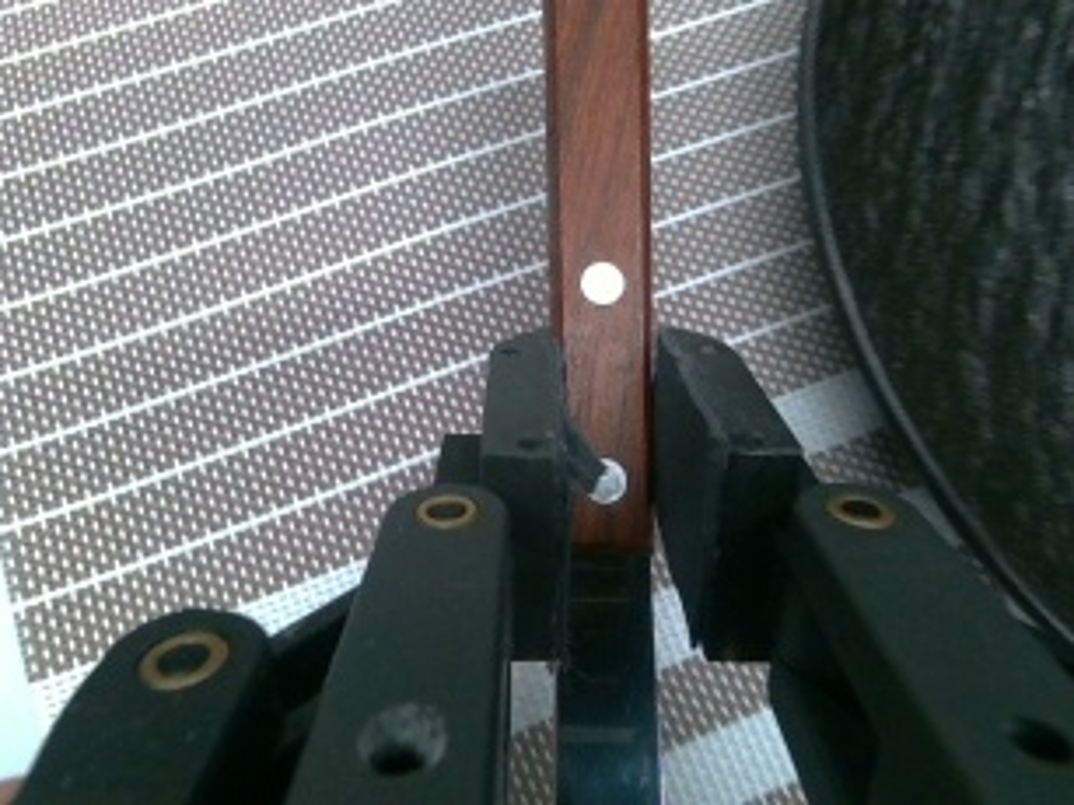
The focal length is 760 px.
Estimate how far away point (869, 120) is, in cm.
12.3
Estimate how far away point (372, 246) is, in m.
0.137
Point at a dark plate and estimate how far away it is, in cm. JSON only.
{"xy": [1037, 99], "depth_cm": 13.4}
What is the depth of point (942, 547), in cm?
6.7
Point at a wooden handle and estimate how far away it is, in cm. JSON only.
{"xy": [603, 232], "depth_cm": 9.9}
